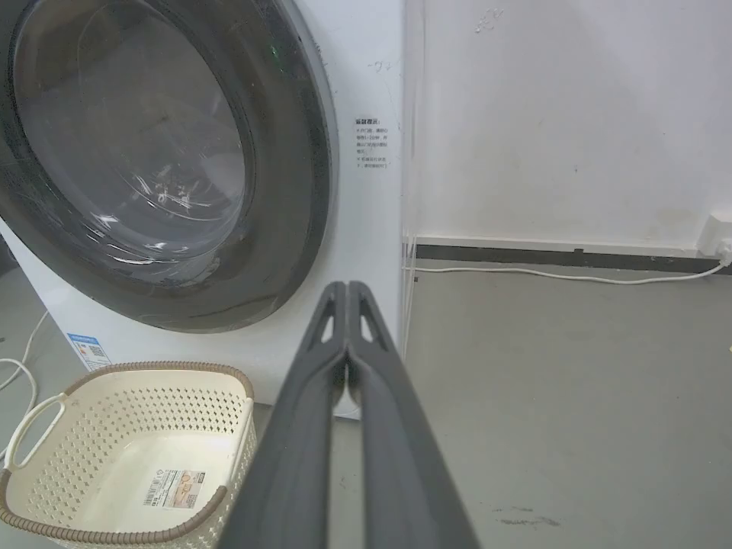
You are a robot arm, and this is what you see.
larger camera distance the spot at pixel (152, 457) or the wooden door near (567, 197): wooden door not visible
less depth (the spot at pixel (553, 452) vs the spot at pixel (306, 173)): the spot at pixel (306, 173)
the door near (287, 152) distance from lens: 0.313 meters
the spot at pixel (550, 240) depth value: 0.930 meters
